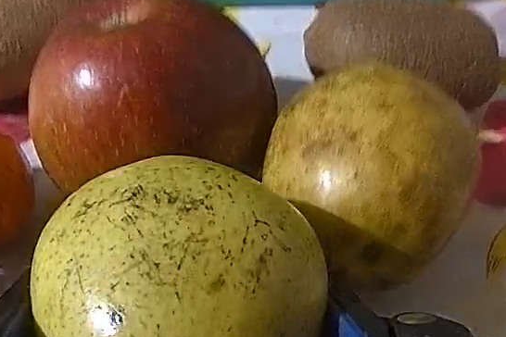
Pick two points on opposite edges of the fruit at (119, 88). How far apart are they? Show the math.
Actual span ≈ 6.6 cm
Opposite edges: (29, 97), (270, 74)
Span in the image = √((270 - 29)² + (97 - 74)²) = 242 px
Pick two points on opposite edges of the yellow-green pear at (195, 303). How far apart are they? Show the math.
Actual span ≈ 5.1 cm
Opposite edges: (36, 335), (327, 277)
Span in the image = √((327 - 36)² + (335 - 277)²) = 297 px
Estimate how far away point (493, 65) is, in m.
0.206
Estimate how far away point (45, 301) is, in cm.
11.1
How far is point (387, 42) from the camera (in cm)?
20.6
